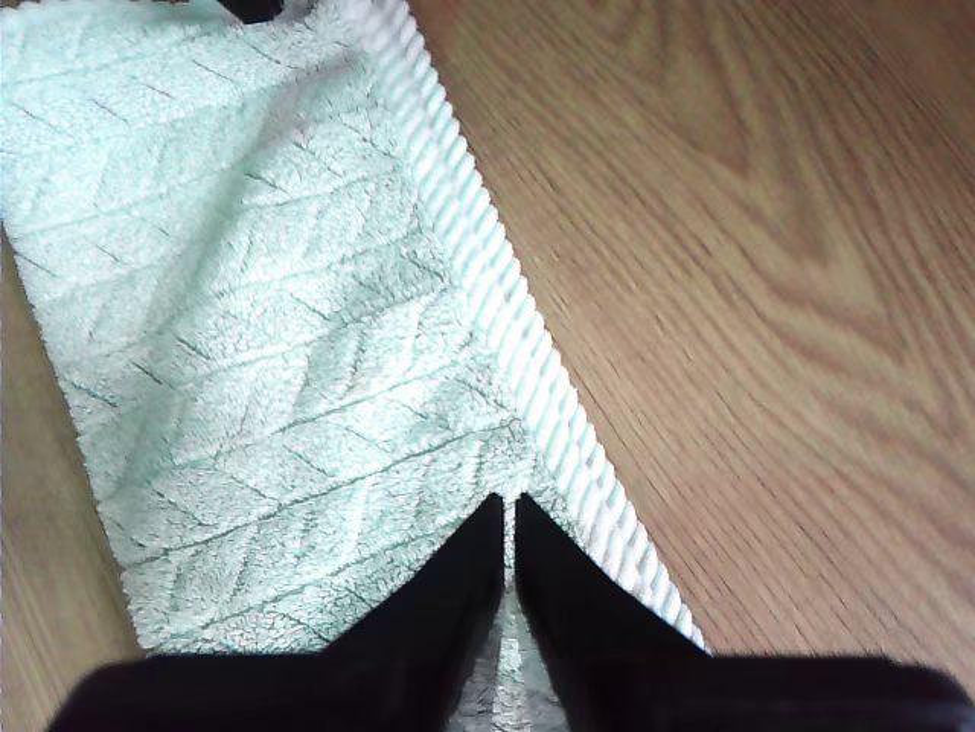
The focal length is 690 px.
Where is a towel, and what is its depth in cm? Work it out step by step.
Location: (261, 305)
Edges: (71, 417), (519, 272)
Apparent size = √((519 - 71)² + (417 - 272)²) = 471 px
Actual size ≈ 13.8 cm
Distance from the camera = focal length × actual size / apparent size = 690 × 13.8 / 471 = 20.2 cm
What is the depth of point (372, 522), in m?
0.193
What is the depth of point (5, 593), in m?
0.204
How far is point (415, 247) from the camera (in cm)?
20.4
